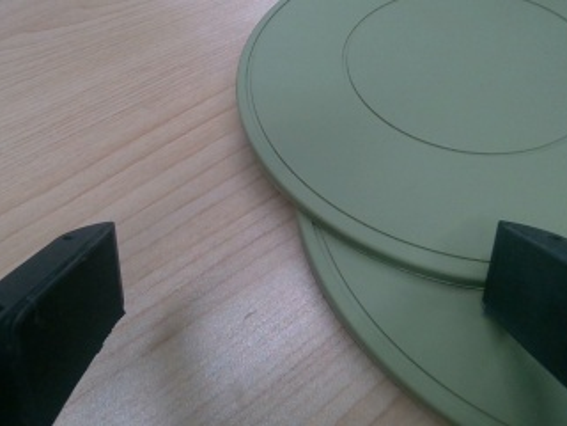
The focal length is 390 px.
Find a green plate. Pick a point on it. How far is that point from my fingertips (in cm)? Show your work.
Where the fingertips would meet: at (293, 238), depth ≈ 11.4 cm
Green plate: at (413, 316), depth ≈ 9.8 cm
Ahead = object depth − fingertip depth = 9.8 − 11.4 = -1.6 cm
Right of the fingertips ≈ 3.0 cm
Down from the fingertips ≈ 1.9 cm
Straight-line distance = √(ahead² + right² + down²) = √((-1.6)² + 3.0² + 1.9²) = 3.9 cm
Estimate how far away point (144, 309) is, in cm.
11.8
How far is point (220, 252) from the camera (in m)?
0.125
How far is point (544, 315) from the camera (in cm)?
7.1
